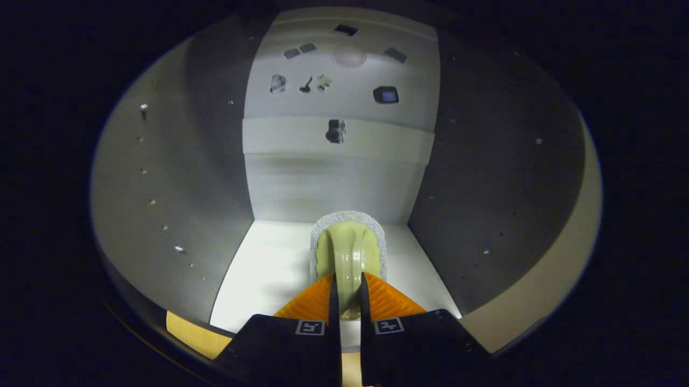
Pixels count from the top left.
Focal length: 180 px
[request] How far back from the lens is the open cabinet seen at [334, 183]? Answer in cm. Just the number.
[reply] 31.6
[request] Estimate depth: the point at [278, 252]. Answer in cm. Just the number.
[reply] 27.9
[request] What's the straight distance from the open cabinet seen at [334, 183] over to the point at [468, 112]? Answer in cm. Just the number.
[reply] 26.5
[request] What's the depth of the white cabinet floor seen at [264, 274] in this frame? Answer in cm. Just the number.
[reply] 23.0
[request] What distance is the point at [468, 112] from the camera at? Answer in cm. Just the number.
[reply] 17.9
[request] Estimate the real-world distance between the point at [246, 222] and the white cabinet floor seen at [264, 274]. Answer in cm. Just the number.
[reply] 12.8
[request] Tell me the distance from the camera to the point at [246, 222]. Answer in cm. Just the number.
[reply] 30.0
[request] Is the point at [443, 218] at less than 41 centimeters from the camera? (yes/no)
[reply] yes
